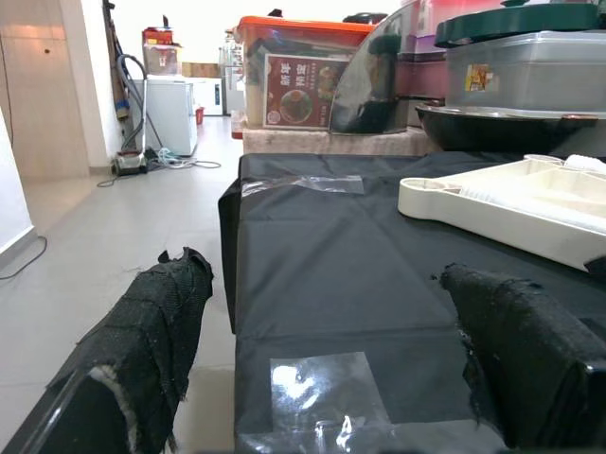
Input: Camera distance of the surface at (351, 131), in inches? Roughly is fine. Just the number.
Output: 39
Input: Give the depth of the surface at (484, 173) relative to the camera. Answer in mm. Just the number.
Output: 499
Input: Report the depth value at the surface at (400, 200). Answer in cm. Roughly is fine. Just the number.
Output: 43
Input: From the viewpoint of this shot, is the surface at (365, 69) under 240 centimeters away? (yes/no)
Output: yes
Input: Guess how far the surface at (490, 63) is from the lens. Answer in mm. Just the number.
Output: 757
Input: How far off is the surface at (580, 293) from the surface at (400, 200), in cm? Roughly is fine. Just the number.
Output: 19
